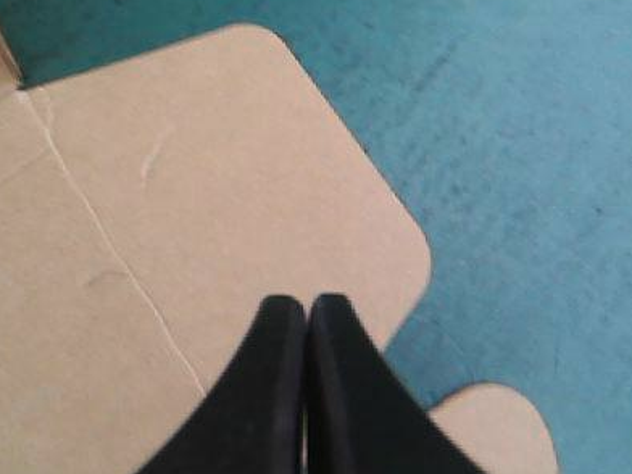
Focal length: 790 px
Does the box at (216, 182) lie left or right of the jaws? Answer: left
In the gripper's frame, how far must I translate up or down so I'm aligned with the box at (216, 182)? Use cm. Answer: 5.1 down
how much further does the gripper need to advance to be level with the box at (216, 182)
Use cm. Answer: 18.1
